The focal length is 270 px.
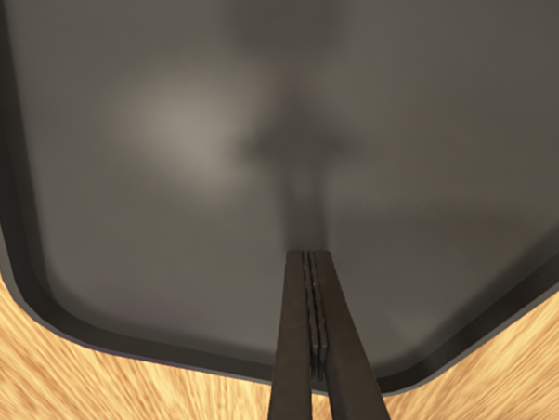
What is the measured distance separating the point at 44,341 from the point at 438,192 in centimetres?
22.3

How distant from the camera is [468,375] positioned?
17.3 cm

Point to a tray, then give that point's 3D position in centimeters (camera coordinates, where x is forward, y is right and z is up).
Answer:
(275, 153), at (9.0, -0.1, 1.9)

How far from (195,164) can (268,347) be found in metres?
0.115

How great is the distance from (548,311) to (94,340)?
9.29 inches

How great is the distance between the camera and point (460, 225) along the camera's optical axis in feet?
0.344

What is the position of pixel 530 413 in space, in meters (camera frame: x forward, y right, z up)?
(0.202, 0.192, -0.156)

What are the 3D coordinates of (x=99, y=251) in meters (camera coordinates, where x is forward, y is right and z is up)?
(0.116, -0.077, -0.018)

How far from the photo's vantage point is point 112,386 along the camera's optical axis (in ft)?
0.616

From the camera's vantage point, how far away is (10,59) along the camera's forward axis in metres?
0.077

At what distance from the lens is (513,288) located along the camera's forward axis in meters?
0.123

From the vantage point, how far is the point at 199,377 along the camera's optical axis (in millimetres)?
179

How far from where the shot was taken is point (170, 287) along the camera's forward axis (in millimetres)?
127

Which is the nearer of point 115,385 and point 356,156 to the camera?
point 356,156

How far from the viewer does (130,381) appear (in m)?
0.184

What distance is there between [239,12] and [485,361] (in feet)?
0.721
